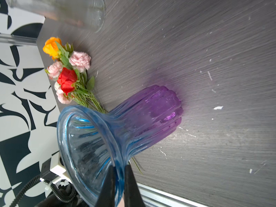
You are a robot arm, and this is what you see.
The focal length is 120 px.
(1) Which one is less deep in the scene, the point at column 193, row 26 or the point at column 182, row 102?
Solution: The point at column 193, row 26.
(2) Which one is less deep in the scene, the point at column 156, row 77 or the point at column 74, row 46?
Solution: The point at column 156, row 77.
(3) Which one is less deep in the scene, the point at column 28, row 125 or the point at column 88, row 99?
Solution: The point at column 88, row 99.
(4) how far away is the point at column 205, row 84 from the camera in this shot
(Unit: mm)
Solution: Approximately 236 millimeters.
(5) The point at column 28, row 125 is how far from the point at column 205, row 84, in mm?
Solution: Approximately 800 millimeters.
